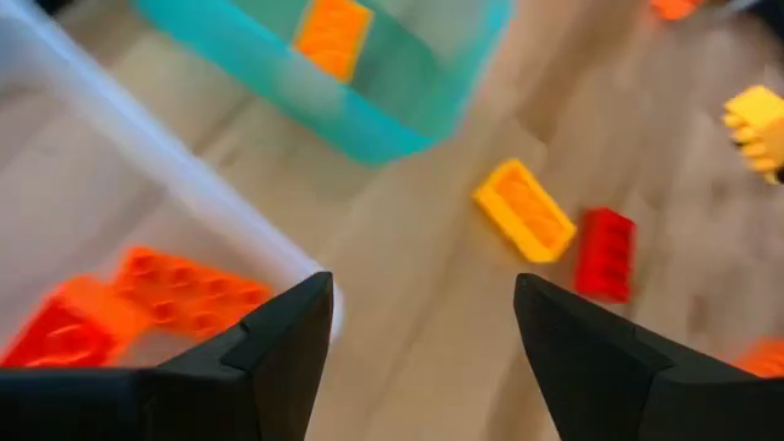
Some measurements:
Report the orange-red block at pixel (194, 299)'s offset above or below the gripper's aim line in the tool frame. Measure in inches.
down 1.4 in

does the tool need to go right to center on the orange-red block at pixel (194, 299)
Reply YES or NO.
NO

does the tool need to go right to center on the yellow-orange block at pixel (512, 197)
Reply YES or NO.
YES

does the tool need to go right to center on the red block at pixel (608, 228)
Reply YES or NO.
YES

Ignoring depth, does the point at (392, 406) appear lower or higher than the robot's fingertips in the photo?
lower

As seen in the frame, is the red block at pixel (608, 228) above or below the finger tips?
above

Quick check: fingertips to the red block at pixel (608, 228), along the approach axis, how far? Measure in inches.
6.8 in

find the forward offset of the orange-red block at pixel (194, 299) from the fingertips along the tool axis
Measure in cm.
5.7 cm

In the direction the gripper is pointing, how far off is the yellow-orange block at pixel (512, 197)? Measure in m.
0.153 m

